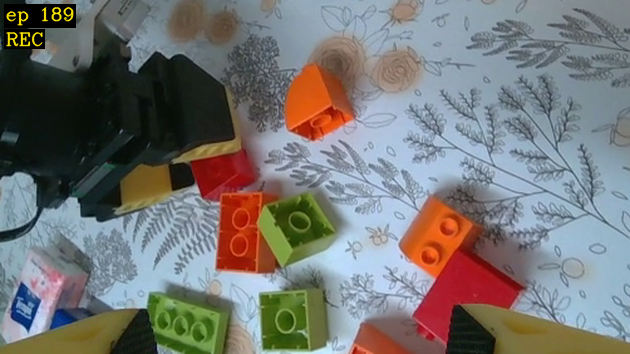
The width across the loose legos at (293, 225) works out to 4 cm.
